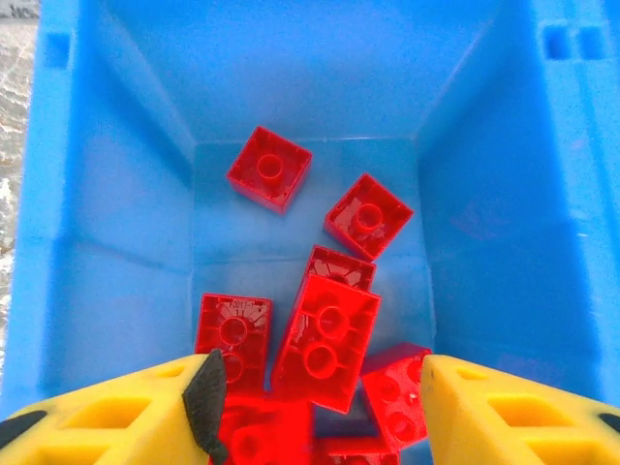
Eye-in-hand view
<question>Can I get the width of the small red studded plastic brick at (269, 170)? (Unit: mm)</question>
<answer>34</answer>
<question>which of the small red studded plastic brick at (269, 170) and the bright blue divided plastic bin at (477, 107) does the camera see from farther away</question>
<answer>small red studded plastic brick</answer>
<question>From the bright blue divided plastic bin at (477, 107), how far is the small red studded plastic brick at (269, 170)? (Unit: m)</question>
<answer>0.097</answer>
